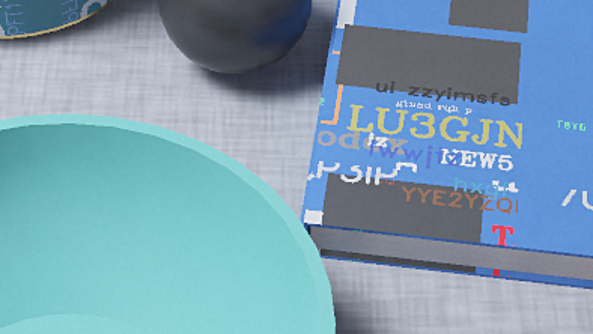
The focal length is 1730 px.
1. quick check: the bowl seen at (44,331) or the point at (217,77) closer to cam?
bowl seen at (44,331)
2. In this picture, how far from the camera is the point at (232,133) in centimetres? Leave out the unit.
44.0
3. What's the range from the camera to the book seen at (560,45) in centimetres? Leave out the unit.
44.7
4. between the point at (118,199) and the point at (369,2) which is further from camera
point at (369,2)
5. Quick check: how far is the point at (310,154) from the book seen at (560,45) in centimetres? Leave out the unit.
7.1
